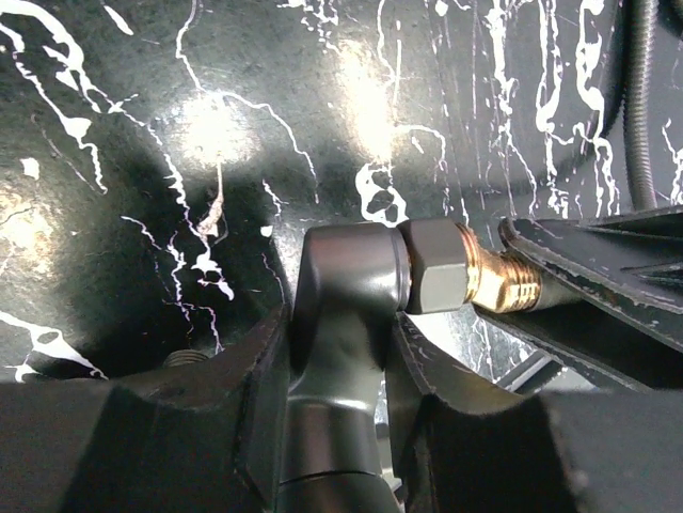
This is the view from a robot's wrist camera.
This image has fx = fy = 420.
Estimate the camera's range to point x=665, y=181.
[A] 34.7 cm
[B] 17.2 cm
A
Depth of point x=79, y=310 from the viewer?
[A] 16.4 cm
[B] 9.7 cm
A
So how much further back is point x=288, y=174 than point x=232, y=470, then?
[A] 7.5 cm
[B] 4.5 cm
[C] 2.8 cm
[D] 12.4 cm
D
